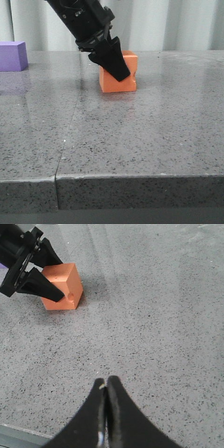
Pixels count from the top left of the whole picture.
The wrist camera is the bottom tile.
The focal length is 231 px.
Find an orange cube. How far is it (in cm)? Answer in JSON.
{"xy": [64, 282], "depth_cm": 38.5}
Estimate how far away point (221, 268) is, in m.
0.44
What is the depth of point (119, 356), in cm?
33.2
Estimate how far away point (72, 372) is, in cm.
32.6
